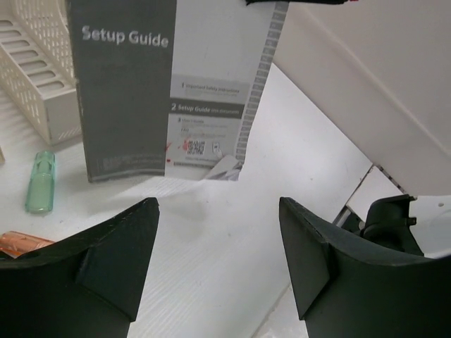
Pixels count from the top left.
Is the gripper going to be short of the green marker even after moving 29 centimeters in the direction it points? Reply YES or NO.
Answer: NO.
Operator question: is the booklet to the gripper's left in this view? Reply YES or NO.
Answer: YES.
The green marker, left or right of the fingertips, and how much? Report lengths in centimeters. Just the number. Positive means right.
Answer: -22.0
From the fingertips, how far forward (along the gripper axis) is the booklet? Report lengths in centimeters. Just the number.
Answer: 15.0
